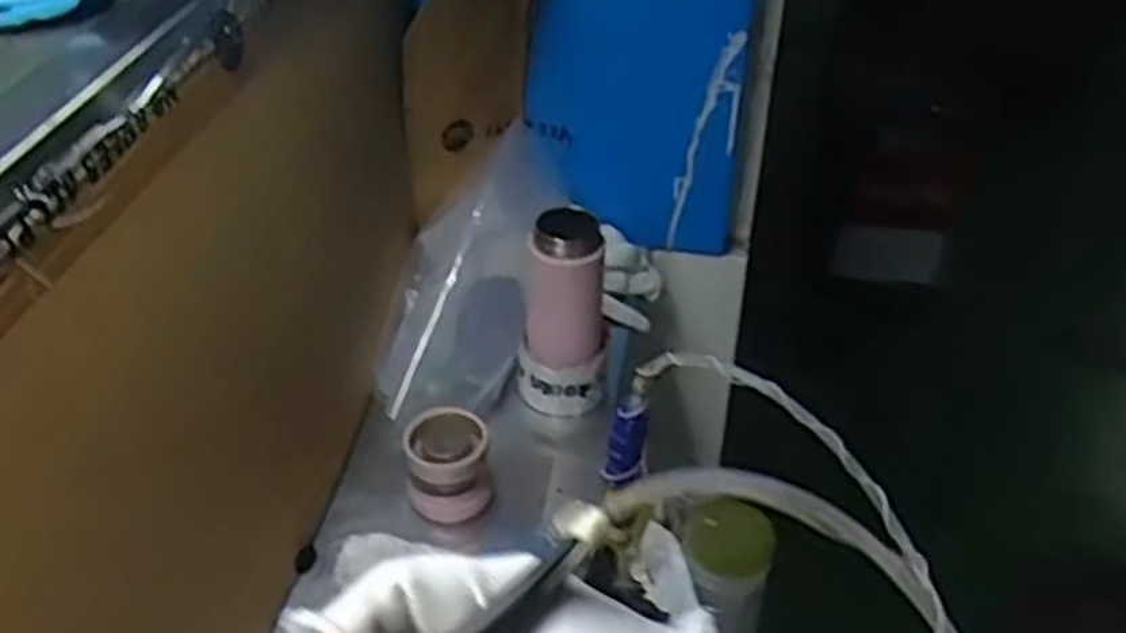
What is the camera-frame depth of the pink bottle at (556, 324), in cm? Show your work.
Edges: (571, 206), (557, 416)
Real size across the view ≈ 18.3 cm
Size in pixels = √((571 - 557)² + (416 - 206)²) = 210 px
Focal length ≈ 1030 px
Distance = focal length · real size / size in pixels = 1030 · 18.3 / 210 = 89.8 cm
